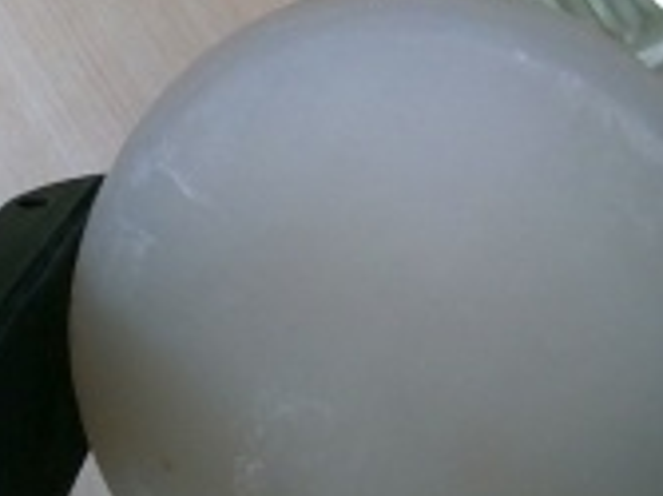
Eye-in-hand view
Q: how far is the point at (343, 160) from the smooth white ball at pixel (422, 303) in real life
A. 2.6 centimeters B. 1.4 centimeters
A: B
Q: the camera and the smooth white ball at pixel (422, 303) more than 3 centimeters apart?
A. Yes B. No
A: A
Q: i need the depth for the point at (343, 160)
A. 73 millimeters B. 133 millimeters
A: A
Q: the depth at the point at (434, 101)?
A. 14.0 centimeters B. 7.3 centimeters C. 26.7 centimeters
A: B
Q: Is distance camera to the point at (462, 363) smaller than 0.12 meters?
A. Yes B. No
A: A
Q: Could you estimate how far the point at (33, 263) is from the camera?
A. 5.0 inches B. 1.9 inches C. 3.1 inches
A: C
